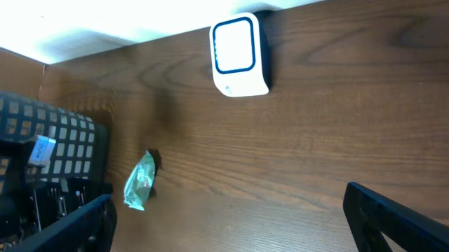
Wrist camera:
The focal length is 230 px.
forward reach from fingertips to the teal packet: 31 cm
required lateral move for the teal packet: left
